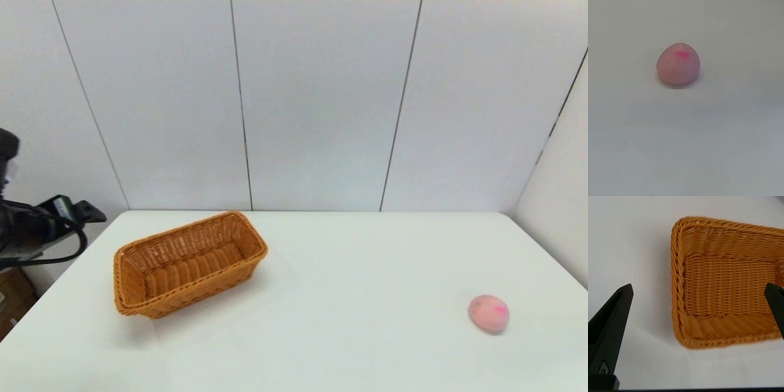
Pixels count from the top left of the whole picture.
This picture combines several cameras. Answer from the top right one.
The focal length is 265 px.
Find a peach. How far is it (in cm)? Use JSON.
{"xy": [678, 64], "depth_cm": 35.9}
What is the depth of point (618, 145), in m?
0.32
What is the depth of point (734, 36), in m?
0.48
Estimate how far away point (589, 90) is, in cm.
38.6
